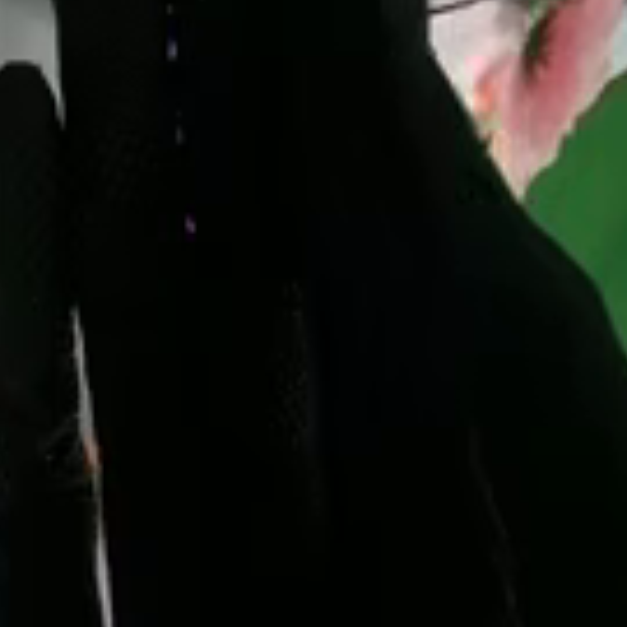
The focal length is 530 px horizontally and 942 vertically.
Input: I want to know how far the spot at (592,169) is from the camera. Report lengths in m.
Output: 1.24 m
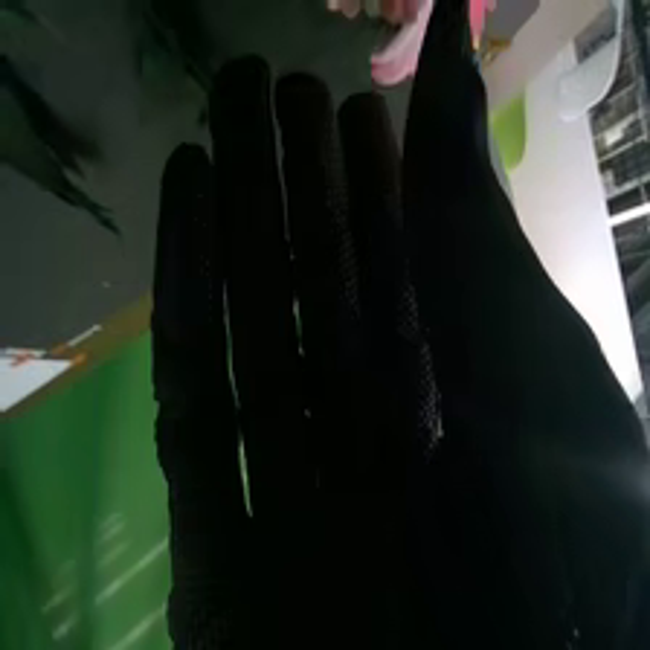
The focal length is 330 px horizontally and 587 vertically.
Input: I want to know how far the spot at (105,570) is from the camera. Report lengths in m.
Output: 1.08 m
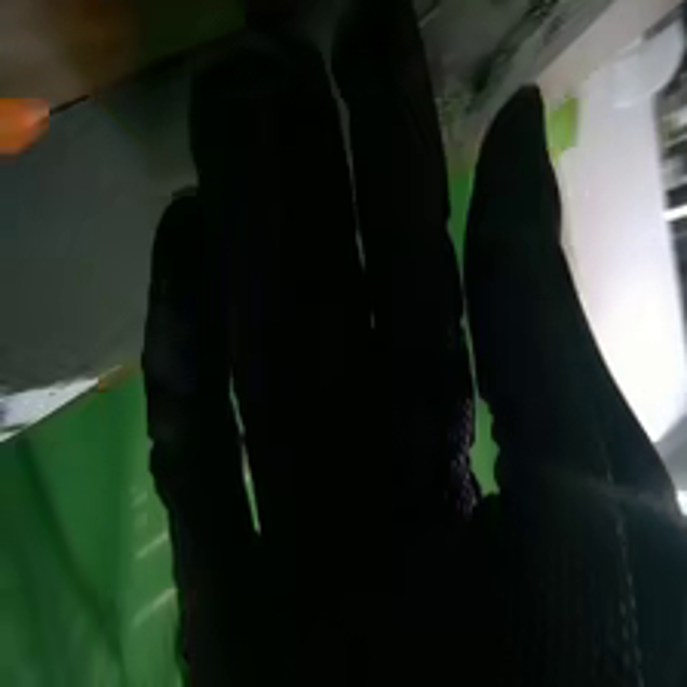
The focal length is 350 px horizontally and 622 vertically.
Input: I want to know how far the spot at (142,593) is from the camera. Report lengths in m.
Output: 1.20 m
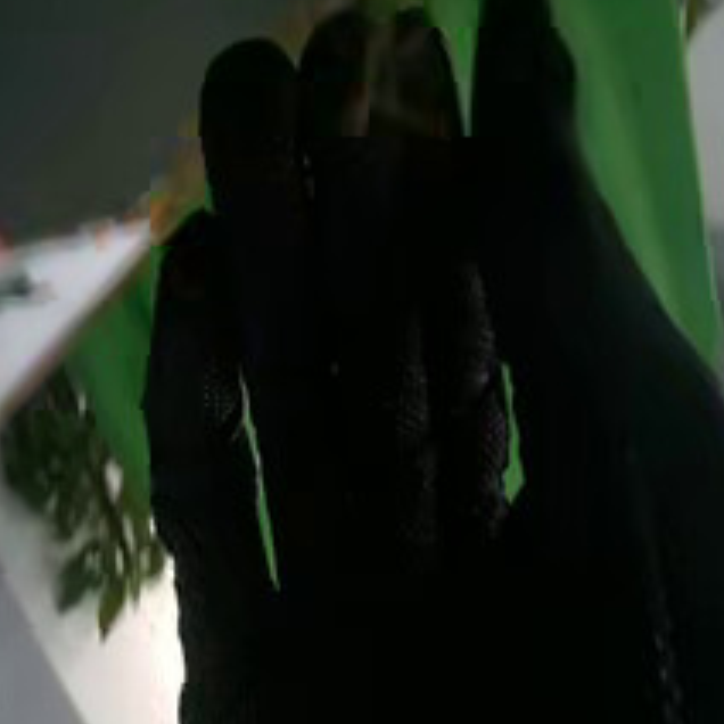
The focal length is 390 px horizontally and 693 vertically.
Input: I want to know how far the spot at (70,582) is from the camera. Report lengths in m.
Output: 2.59 m
